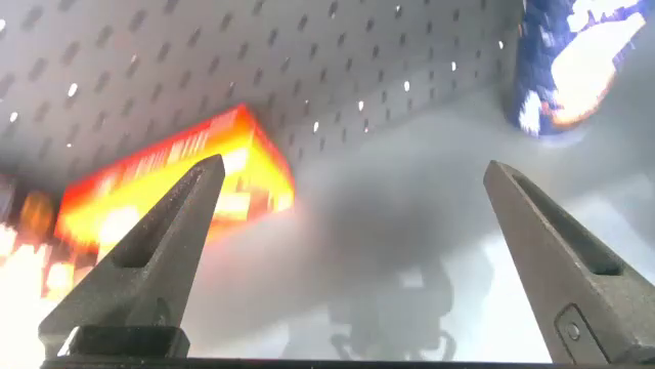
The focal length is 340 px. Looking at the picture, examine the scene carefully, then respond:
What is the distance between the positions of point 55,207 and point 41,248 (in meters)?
0.04

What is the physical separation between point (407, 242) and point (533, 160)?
137mm

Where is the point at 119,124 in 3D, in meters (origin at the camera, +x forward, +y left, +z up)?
(0.268, 0.168, 0.050)

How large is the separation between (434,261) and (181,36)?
25.7 cm

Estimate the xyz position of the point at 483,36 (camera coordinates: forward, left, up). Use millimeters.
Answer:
(314, -144, 140)

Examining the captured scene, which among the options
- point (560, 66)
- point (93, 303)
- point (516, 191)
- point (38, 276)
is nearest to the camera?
point (93, 303)

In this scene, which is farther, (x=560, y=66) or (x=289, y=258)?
(x=289, y=258)

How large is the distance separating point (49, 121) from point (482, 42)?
1.215 feet

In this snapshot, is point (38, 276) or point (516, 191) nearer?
point (516, 191)

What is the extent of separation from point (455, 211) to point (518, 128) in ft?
0.33

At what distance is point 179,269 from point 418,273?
22.5 centimetres

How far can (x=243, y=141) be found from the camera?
269 mm

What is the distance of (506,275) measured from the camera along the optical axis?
25.8cm

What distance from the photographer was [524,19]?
0.24 metres

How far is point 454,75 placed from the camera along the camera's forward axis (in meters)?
0.34

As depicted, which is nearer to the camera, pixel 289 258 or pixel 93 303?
pixel 93 303

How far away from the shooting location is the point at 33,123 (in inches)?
9.62

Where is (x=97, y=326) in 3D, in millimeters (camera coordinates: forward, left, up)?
(60, 42, -25)

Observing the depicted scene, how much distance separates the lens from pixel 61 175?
28.2 centimetres

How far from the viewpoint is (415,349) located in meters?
0.25

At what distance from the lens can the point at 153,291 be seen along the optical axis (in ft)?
0.24

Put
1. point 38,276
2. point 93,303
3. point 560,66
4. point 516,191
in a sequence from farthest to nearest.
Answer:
point 38,276
point 560,66
point 516,191
point 93,303

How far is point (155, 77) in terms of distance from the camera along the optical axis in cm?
25.0
